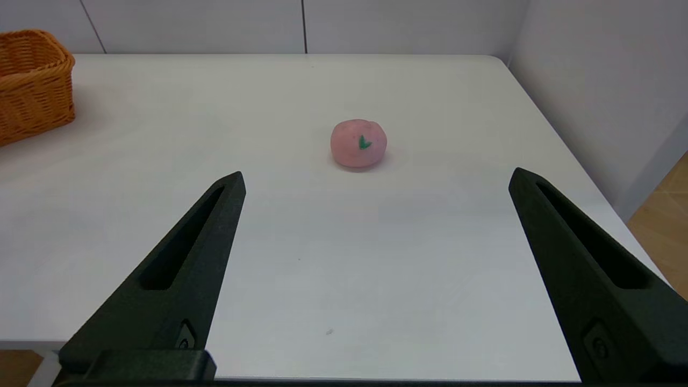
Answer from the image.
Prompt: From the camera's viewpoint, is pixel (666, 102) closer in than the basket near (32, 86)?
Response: Yes.

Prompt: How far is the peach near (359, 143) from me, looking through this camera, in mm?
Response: 372 millimeters.

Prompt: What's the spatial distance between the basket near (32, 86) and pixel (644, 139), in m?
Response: 0.699 meters.

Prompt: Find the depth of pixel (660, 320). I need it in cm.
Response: 6.8 centimeters.

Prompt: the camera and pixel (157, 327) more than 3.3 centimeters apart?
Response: Yes.

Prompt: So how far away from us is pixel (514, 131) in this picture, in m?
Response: 0.454 meters.

